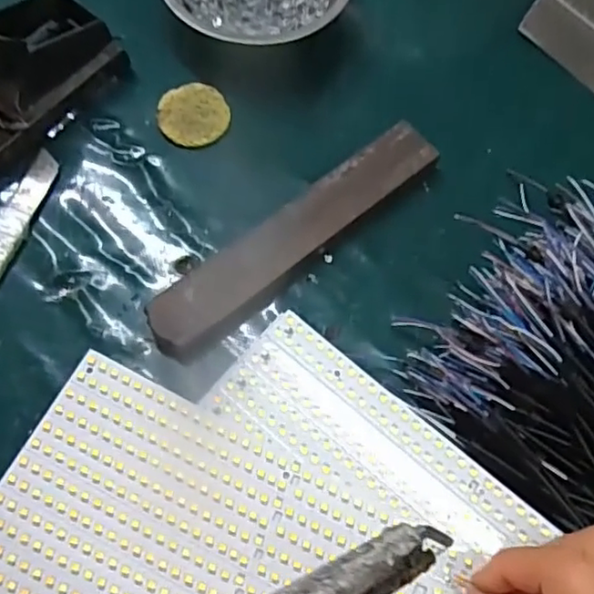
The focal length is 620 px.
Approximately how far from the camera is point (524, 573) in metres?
0.234

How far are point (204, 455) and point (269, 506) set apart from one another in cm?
3.8

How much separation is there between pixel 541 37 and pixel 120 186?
11.95 inches

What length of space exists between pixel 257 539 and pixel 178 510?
38 mm

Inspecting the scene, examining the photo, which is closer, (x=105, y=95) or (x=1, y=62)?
(x=1, y=62)

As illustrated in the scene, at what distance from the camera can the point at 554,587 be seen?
0.735 ft

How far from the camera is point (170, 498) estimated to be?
0.931ft

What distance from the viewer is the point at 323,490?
0.289 metres

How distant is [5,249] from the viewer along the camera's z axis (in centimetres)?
36.2

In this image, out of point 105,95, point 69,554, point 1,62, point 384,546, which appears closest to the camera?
point 384,546

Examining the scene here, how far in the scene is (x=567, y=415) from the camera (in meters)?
0.300

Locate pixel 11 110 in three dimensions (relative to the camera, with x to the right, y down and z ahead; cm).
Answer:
(-17.5, -11.4, 38.0)

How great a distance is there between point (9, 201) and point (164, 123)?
0.350 feet

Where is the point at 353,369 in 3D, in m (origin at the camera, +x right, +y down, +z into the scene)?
(0.029, 0.037, 0.313)

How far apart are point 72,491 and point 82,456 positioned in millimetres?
16

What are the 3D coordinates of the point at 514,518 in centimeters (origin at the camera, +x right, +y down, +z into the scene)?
(10.1, 10.3, 28.9)

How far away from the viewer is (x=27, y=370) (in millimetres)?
340

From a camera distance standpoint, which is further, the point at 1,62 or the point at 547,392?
the point at 1,62

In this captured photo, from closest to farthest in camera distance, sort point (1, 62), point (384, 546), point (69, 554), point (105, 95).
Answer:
point (384, 546) → point (69, 554) → point (1, 62) → point (105, 95)

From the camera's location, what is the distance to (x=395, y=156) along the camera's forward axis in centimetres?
38.1

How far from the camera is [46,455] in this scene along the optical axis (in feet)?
0.938

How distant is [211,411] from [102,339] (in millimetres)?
89
